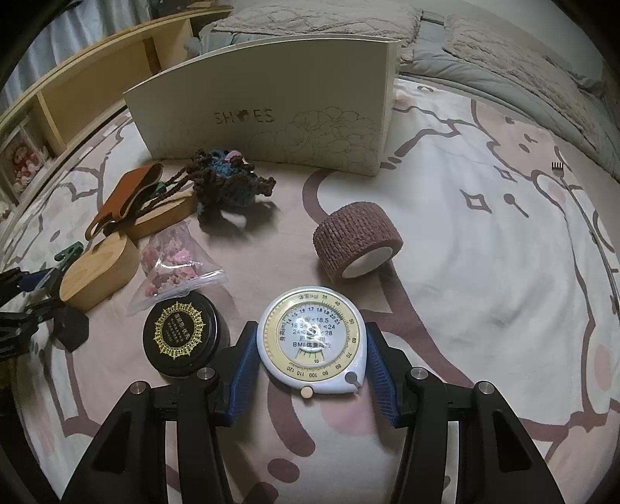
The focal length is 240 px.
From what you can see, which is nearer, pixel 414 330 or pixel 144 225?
pixel 414 330

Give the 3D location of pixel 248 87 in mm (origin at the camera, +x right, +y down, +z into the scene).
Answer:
(-51, -146, 149)

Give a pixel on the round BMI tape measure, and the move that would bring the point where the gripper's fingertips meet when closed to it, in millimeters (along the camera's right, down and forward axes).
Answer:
(312, 343), offset (-1, -2, -26)

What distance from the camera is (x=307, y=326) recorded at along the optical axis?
0.354 feet

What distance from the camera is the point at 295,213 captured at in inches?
6.53

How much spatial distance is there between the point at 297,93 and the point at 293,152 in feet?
0.191

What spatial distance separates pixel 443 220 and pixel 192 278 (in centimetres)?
17.4

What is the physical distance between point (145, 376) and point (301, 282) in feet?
0.368

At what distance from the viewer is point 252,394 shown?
10.2 centimetres

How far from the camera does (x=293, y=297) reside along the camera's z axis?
0.383 ft

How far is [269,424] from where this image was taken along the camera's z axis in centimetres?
9.3

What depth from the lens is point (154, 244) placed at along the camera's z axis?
133mm

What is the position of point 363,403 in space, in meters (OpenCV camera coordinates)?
(0.024, 0.065, 0.098)

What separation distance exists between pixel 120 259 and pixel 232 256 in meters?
0.090

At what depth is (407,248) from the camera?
0.475 ft

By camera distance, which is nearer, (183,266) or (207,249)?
(183,266)

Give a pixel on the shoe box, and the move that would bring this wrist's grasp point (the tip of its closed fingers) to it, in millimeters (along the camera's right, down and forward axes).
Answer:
[271, 120], offset (-35, -161, 45)

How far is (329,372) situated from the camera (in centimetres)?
9.7

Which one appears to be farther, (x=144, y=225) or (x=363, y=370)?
(x=144, y=225)
